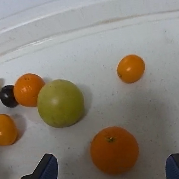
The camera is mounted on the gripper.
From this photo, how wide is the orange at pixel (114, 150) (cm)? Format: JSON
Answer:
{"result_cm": 4.0}
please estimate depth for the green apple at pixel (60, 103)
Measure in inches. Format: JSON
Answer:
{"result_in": 6.9}
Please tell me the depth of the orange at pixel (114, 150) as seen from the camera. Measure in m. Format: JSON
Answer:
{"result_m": 0.147}
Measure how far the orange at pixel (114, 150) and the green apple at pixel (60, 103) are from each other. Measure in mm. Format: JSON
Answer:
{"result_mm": 67}
